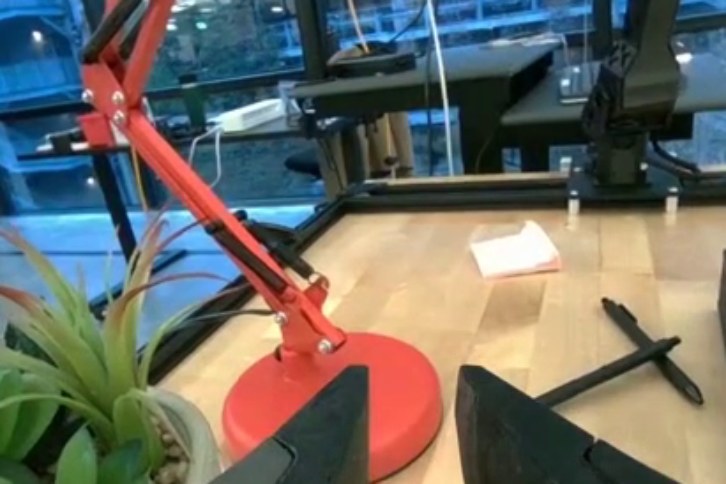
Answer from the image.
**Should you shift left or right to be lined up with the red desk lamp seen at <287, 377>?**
left

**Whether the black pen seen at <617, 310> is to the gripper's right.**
yes

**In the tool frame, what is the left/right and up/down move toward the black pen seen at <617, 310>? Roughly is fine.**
right by 20 centimeters, down by 12 centimeters

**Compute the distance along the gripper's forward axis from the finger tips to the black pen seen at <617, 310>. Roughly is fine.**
34 centimeters

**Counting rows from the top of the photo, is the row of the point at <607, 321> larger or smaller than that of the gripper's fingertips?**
smaller

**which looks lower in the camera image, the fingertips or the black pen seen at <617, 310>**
the fingertips

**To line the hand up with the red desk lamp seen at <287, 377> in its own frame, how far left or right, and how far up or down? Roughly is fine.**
left by 6 centimeters, down by 14 centimeters

